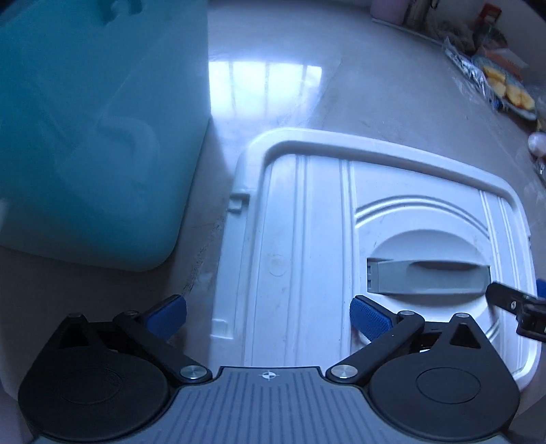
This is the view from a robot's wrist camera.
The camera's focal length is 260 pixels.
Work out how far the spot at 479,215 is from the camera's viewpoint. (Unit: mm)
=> Approx. 182mm.
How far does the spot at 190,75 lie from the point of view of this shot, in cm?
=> Approx. 14.2cm.
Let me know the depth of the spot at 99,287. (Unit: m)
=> Approx. 0.155m.
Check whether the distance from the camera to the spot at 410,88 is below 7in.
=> No.
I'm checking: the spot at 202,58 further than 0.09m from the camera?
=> Yes.
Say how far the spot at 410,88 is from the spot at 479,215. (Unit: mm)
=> Approx. 201mm.
